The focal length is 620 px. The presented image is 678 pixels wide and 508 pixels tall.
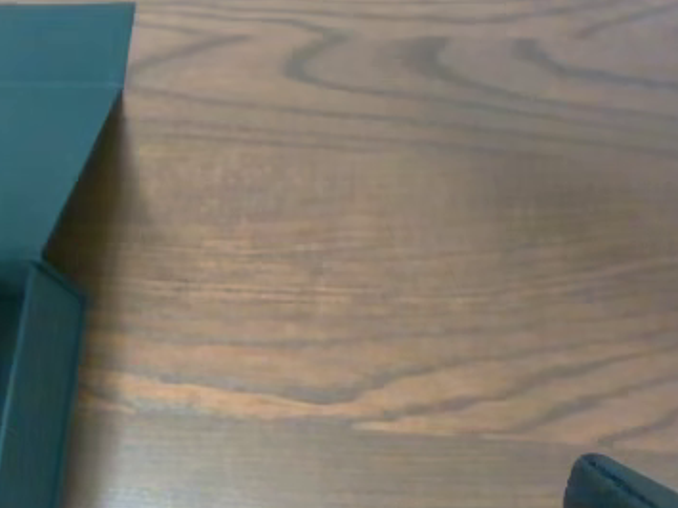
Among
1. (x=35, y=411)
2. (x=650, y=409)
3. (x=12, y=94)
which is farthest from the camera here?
(x=12, y=94)

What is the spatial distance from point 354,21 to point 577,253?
233mm

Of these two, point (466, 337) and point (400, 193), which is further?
point (400, 193)

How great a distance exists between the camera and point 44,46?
0.47 metres

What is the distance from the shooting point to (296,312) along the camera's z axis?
1.328 ft

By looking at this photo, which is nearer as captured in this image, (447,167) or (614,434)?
(614,434)

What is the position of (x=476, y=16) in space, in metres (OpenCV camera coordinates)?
(0.100, -0.177, 0.487)

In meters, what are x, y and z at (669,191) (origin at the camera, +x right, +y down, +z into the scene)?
(0.216, -0.040, 0.444)

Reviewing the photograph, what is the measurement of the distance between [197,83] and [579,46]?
280mm

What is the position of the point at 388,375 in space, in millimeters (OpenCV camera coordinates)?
(30, 76, 394)

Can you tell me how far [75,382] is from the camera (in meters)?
0.38

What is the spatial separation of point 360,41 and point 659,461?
0.34 meters

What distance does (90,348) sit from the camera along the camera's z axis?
0.39 metres

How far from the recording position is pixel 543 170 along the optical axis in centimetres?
44.6

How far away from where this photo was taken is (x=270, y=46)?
0.47 meters

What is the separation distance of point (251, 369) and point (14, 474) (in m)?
0.15

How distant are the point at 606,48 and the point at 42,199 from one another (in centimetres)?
40.6

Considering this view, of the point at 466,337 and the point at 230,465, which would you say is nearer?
the point at 230,465

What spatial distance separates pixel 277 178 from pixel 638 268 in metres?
0.24

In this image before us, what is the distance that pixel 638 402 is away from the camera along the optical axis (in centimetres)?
39.6

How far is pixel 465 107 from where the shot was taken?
1.509 ft

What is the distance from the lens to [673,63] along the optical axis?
47.7 cm

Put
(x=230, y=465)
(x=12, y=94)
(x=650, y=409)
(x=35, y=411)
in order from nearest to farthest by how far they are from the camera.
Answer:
1. (x=35, y=411)
2. (x=230, y=465)
3. (x=650, y=409)
4. (x=12, y=94)
